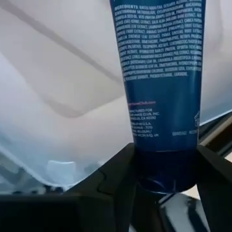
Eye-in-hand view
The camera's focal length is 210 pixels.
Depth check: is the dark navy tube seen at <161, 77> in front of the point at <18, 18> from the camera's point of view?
Yes.
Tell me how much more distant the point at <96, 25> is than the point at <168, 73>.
3.1 inches.
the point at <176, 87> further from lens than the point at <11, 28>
No.
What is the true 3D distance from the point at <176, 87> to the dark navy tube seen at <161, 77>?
0.3 inches.
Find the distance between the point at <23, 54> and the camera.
6.3 inches.
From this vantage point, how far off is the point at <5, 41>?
6.1 inches.
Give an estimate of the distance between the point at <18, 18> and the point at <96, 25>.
2.0 inches.
